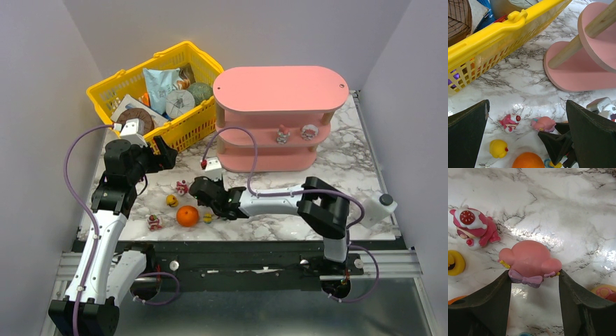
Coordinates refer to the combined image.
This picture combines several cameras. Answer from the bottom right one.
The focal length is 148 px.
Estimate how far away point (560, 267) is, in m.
0.139
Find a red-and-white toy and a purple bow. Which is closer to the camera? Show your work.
Red-and-white toy: at (473, 228), depth ≈ 15.0 cm
Purple bow: at (526, 279), depth ≈ 12.8 cm
Depths: 12.8 < 15.0
Answer: purple bow
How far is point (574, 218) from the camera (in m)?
0.186
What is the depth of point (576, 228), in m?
0.185
